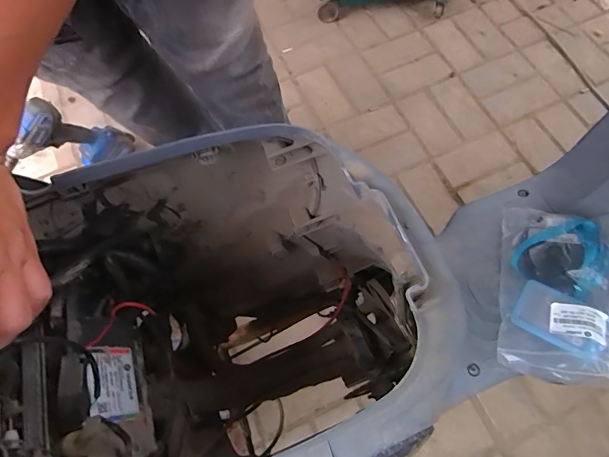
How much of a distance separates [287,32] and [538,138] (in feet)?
2.46

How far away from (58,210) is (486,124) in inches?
37.72

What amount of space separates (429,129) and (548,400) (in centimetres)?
65.2

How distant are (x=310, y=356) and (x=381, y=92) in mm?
761

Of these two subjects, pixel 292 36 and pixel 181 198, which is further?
pixel 292 36

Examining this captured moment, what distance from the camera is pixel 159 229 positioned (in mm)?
415

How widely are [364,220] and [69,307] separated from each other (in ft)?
0.90

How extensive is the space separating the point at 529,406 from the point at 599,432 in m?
0.12

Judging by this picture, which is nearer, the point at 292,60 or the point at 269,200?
the point at 269,200

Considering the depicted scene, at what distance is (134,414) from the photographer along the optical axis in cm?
34.4

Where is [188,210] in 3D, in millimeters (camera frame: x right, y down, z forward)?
(-116, -18, 410)

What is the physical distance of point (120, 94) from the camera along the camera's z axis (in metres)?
0.62

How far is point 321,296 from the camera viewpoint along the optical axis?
2.005 ft

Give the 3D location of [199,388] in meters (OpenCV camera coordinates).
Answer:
(-0.132, 0.201, 0.515)

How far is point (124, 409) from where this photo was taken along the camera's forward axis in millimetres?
339

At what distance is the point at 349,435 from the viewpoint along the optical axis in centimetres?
20.4

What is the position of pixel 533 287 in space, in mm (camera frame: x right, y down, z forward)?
(313, 81, 530)

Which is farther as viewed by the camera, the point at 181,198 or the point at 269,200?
the point at 269,200

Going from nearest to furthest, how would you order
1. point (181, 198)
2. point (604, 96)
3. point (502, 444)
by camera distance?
1. point (181, 198)
2. point (502, 444)
3. point (604, 96)

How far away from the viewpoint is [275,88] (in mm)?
660

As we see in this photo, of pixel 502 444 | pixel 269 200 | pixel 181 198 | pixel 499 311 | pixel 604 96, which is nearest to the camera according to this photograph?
pixel 181 198

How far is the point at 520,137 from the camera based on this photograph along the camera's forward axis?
3.193 feet

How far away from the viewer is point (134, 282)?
0.40 m
